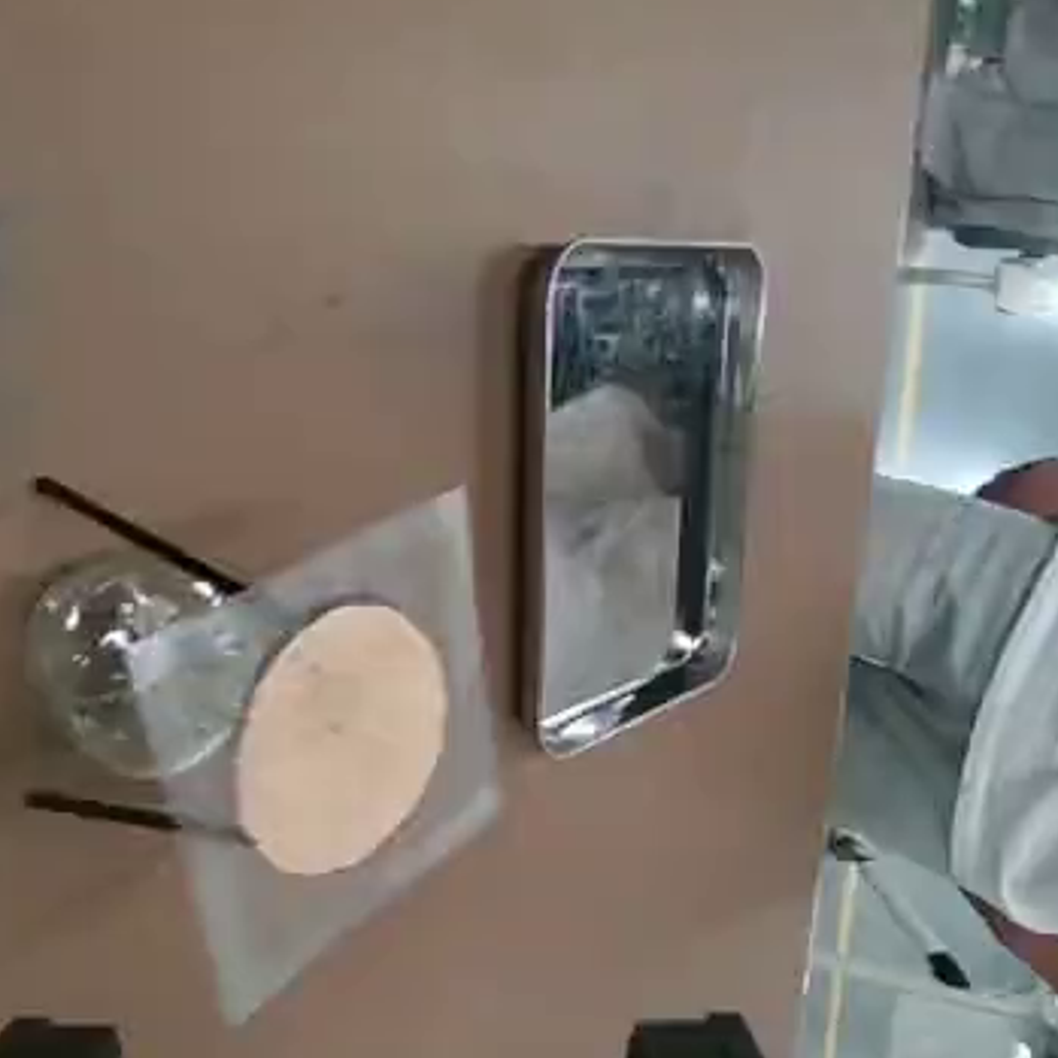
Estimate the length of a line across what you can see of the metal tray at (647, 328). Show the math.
Actual span ≈ 26.4 cm
Opposite edges: (644, 244), (644, 716)
Span in pixels = 716 − 244 = 472 px
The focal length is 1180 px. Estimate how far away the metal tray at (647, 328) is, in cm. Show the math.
Depth = focal length × actual span ÷ span in pixels = 1180 × 26.4 ÷ 472 = 66.0 cm
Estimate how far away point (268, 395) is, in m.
0.456
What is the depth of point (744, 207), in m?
0.680
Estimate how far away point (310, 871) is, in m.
0.346
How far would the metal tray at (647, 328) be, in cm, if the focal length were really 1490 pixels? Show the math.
Depth = focal length × actual span ÷ span in pixels = 1490 × 26.4 ÷ 472 = 83.3 cm
